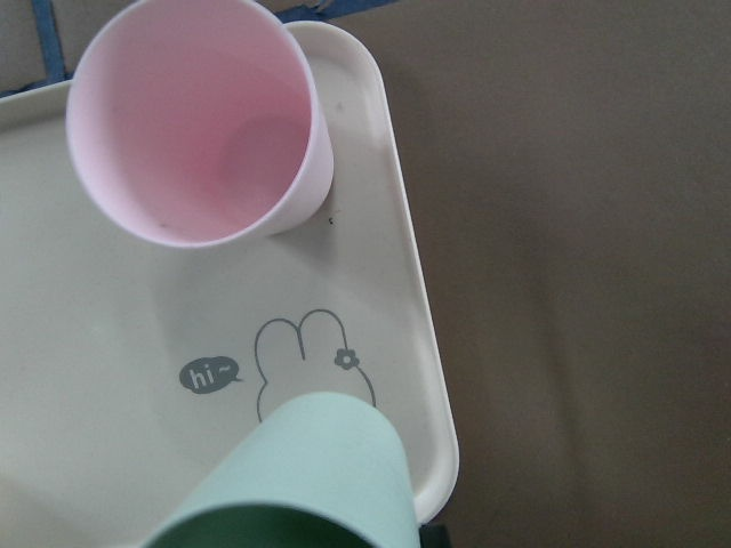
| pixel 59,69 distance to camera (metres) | 0.250 |
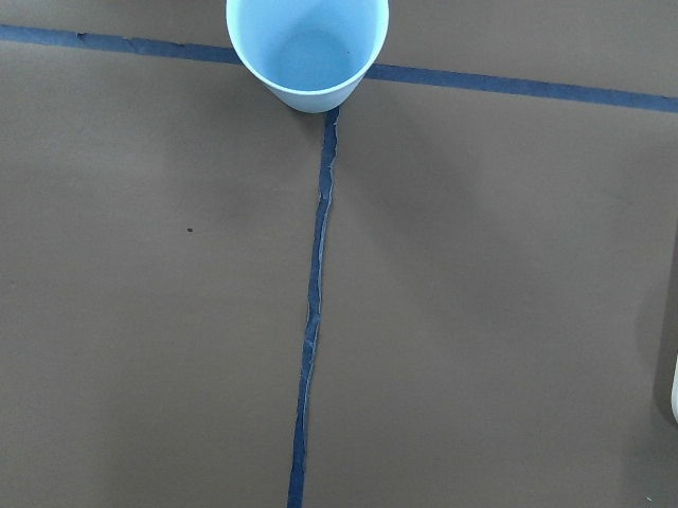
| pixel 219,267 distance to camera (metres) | 0.318 |
